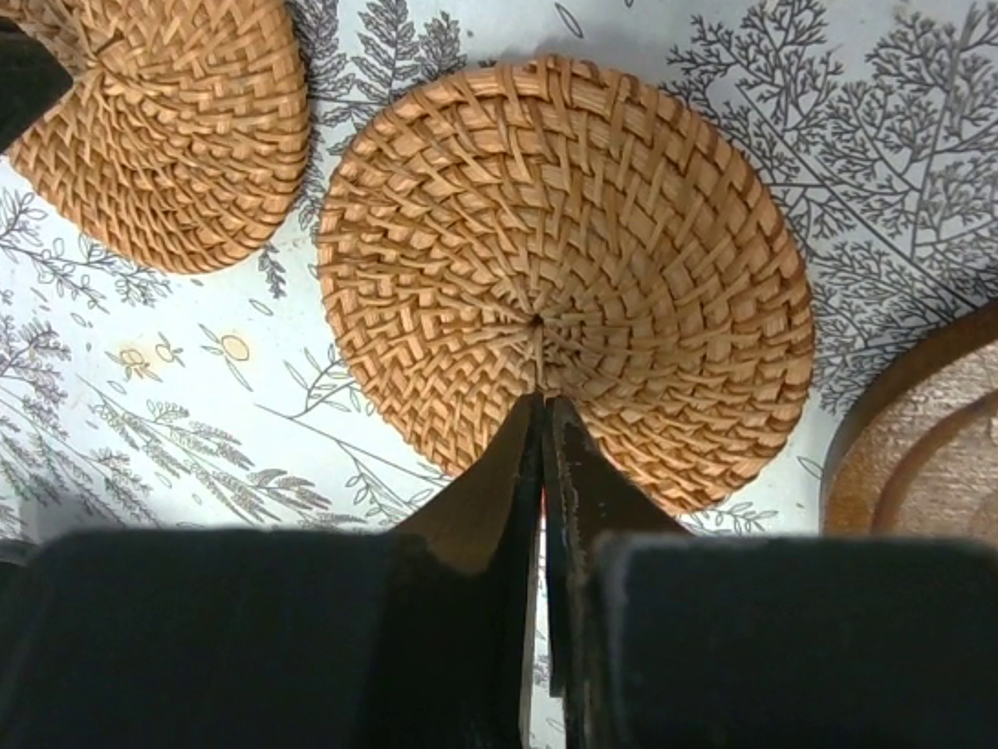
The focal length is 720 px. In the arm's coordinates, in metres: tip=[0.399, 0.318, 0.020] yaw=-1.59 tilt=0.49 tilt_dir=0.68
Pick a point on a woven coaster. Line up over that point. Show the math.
Woven coaster: pixel (544, 226)
Spot straight below the gripper: (563, 377)
Error right in the picture ≈ -0.001 m
Error up in the picture ≈ 0.037 m
Picture right, in the arm's axes = (cos(yaw), sin(yaw)) = (cos(-1.59), sin(-1.59)) = (-0.019, -1.000)
Picture up, in the arm's axes = (-sin(yaw), cos(yaw)) = (1.000, -0.019)
Move = error right * picture right + error up * picture up = -0.001 * (-0.019, -1.000) + 0.037 * (1.000, -0.019) = (0.037, 0.000) m
Target = tip + move = (0.399, 0.318) + (0.037, 0.000) = (0.436, 0.318) m
Length of the move = sqrt(0.037^2 + 0.000^2) = 0.037 m
Lined up to begin with (within 0.02 m)? 0.037 >= 0.02, so no
